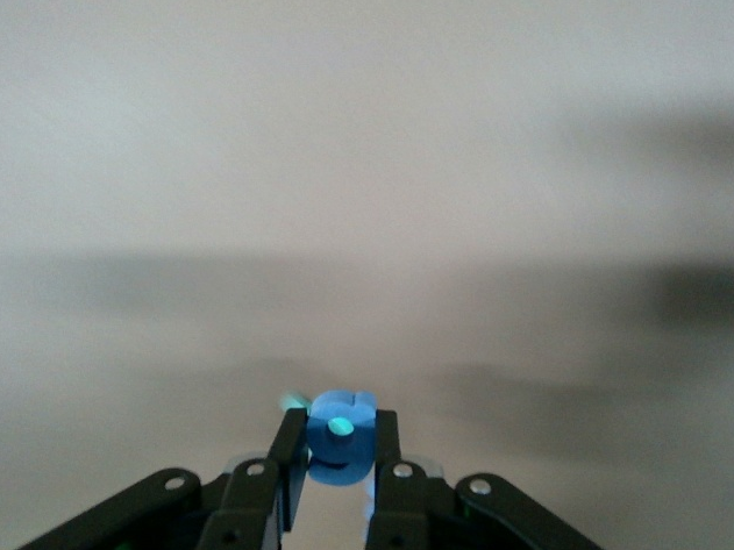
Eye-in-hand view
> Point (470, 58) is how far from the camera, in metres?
0.206
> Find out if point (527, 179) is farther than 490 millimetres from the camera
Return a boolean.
false
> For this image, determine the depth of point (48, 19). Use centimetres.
21.5
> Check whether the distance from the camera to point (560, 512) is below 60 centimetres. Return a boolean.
true
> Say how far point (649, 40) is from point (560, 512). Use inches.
9.3
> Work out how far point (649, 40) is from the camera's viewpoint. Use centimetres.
20.0
